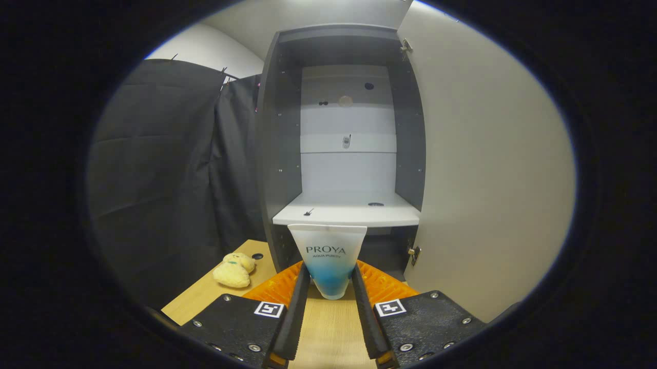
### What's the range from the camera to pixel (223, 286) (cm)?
Approximately 40.8 cm.

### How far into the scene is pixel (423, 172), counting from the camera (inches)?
Maybe 13.6 in.

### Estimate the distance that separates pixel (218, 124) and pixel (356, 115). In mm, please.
About 891 mm.

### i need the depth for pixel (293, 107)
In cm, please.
46.7 cm from the camera.

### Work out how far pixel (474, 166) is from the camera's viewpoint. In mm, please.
Maybe 160 mm.

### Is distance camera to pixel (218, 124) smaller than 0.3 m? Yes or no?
no

